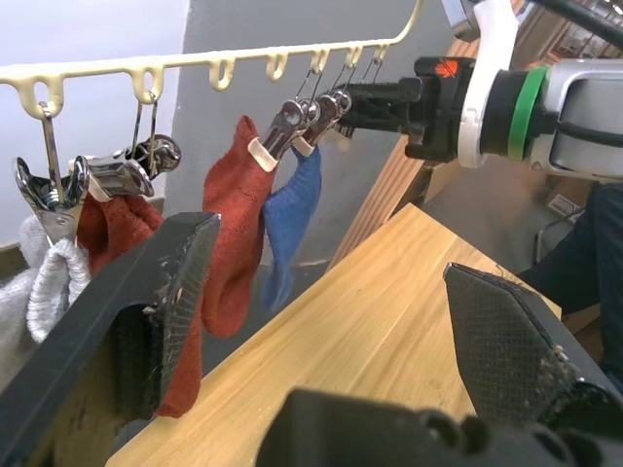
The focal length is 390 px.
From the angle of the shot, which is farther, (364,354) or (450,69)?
(364,354)

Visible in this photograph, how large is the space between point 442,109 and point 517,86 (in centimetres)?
4.0

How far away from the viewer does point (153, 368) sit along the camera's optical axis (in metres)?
0.065

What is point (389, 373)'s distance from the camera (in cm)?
38.4

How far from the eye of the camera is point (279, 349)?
1.252 feet

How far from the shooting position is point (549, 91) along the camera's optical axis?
0.650 ft

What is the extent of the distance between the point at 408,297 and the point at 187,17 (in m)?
0.773

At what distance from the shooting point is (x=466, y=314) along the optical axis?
0.301 ft

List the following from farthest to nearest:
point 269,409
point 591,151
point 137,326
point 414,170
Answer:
1. point 414,170
2. point 269,409
3. point 591,151
4. point 137,326

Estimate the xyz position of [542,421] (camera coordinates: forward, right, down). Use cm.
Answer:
(6.5, 3.8, 3.1)

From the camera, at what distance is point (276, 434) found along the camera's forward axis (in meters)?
0.045

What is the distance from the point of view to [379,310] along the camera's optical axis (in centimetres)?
44.5

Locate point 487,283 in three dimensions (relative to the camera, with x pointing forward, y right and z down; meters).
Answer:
(0.086, 0.039, 0.011)

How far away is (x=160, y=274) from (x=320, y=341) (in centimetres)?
35.0

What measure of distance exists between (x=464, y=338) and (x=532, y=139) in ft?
0.539

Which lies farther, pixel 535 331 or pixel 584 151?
pixel 584 151

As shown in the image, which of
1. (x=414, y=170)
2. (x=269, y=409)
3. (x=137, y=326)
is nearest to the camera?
(x=137, y=326)

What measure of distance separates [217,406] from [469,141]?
0.923 feet

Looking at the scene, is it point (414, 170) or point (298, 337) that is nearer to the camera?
point (298, 337)

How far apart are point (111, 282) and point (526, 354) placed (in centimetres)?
7.4

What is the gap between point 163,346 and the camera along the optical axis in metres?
0.064

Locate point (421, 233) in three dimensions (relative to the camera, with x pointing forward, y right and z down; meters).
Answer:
(0.569, 0.158, -0.004)

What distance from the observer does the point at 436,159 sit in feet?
0.800
